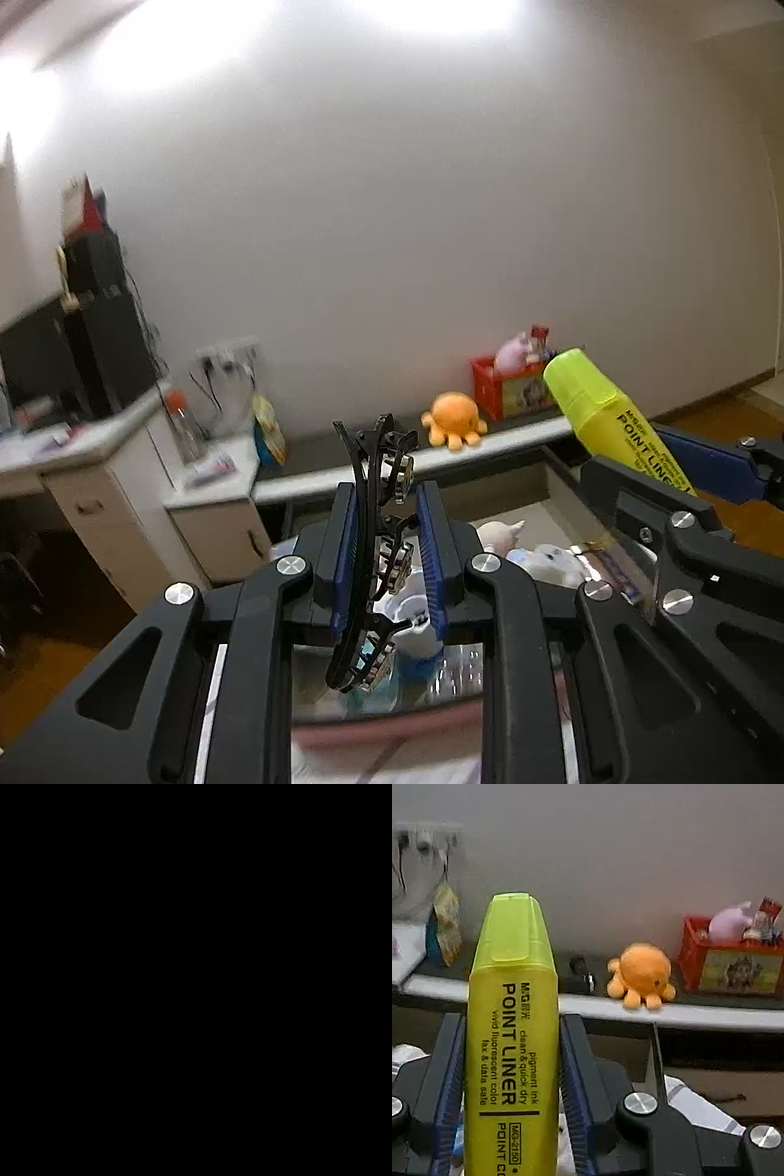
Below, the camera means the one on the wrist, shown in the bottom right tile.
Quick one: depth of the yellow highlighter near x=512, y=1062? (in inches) Roughly 4.2 inches from the viewpoint.
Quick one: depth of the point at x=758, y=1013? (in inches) Roughly 45.4 inches from the viewpoint.
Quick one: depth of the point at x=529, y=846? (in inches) Roughly 49.8 inches from the viewpoint.
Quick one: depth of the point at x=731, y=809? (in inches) Roughly 47.2 inches from the viewpoint.
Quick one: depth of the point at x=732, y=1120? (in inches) Roughly 14.6 inches from the viewpoint.
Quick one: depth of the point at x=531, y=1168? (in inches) Roughly 3.9 inches from the viewpoint.
